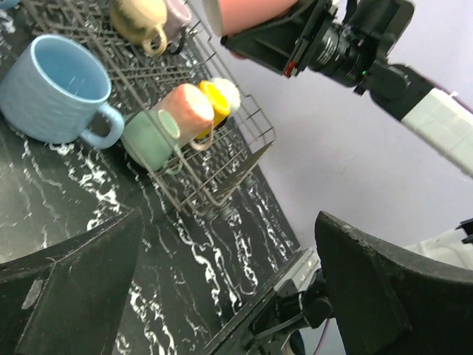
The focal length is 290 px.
Input: What lateral offset separates the green cup located at (x=142, y=134) from the gripper's fingertips, in cm?
Output: Left 12.6 cm.
Input: What lateral offset separates the ribbed blue mug located at (x=35, y=103) from the gripper's fingertips, in cm?
Output: Left 21.1 cm.
Input: Along the gripper's pointing direction, how far is the fingertip plane from the ribbed blue mug located at (x=35, y=103), in cm?
Output: 17.9 cm.
Input: Distance the end effector must still advance to draw level with the green cup located at (x=142, y=134), in cm?
Output: 23.0 cm.
Input: find the forward offset of the glossy mauve ceramic mug located at (x=229, y=16) from the fingertips along the gripper's pointing direction
In cm, please.
Output: 24.4 cm.
